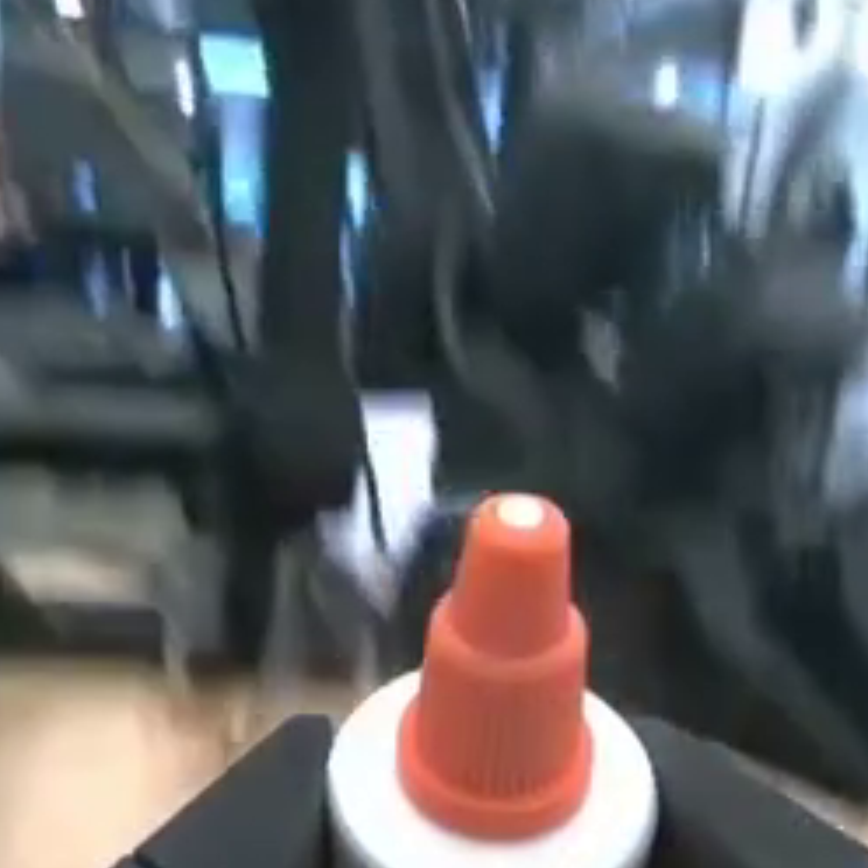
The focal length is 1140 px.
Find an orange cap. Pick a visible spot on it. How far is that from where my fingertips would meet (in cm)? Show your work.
Where the fingertips would meet: pixel (496, 760), depth ≈ 10.9 cm
Orange cap: pixel (491, 722), depth ≈ 8.3 cm
Forward = object depth − fingertip depth = 8.3 − 10.9 = -2.6 cm
Right of the fingertips ≈ -0.3 cm
Down from the fingertips ≈ -0.7 cm
Distance = √(forward² + right² + down²) = √((-2.6)² + (-0.3)² + (-0.7)²) = 2.7 cm
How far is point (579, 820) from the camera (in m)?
0.088
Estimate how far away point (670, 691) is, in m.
0.282
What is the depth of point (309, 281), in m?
0.582
